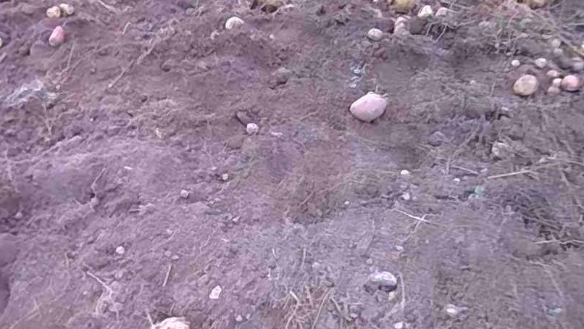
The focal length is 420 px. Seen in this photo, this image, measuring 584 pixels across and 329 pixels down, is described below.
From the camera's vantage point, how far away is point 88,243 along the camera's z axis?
0.572m

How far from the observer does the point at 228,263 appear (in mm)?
541

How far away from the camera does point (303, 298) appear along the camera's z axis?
48.7 centimetres

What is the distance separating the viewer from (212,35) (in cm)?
115.1

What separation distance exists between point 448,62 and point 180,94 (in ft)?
2.225

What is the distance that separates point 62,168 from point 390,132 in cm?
60.9

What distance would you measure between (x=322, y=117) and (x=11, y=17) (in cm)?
99.5

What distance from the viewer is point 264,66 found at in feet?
3.632

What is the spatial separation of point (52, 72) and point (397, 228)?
2.980ft

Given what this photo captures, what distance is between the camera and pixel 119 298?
0.508 meters

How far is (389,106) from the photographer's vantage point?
0.898 meters

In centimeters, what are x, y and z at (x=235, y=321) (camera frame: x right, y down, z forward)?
(-6.6, 18.3, 48.4)

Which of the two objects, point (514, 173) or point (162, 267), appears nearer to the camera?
point (162, 267)

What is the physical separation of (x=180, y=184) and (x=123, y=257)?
173 mm

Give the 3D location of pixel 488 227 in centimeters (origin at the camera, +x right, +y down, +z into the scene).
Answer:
(27.5, 8.9, 58.3)

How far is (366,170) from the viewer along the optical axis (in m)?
0.782

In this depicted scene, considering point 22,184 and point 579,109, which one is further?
point 579,109

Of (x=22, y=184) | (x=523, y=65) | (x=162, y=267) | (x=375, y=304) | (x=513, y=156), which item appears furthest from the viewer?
(x=523, y=65)

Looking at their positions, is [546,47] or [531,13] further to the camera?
[531,13]

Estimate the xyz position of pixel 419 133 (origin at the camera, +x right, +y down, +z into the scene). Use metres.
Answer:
(0.256, -0.061, 0.838)

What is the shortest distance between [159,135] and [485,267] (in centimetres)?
60.9

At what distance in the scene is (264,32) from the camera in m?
1.187

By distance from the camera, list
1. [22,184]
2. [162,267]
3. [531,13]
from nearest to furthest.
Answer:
[162,267] → [22,184] → [531,13]
